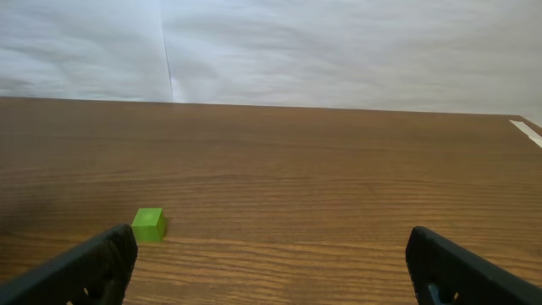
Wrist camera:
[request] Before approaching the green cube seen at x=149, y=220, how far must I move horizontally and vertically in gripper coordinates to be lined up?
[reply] left: 13.5cm; down: 13.3cm
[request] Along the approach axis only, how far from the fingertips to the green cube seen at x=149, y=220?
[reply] 15.7cm
